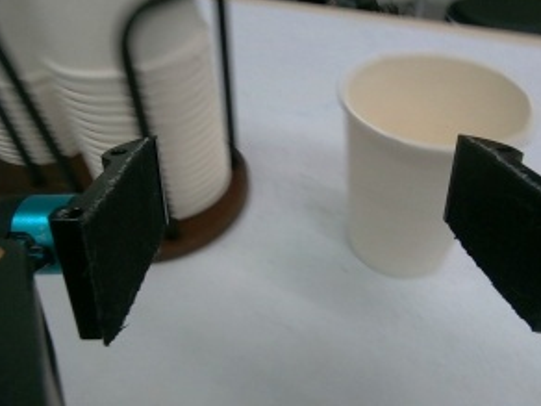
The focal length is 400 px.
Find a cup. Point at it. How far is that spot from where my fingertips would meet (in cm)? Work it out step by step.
Where the fingertips would meet: at (305, 206), depth ≈ 11.2 cm
Cup: at (427, 160), depth ≈ 14.5 cm
Ahead = object depth - fingertip depth = 14.5 - 11.2 = 3.3 cm
Right of the fingertips ≈ 4.7 cm
Down from the fingertips ≈ -1.5 cm
Straight-line distance = √(ahead² + right² + down²) = √(3.3² + 4.7² + (-1.5)²) = 5.9 cm
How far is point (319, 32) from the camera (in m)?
0.42
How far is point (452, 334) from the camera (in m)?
0.18
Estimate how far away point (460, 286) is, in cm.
19.6
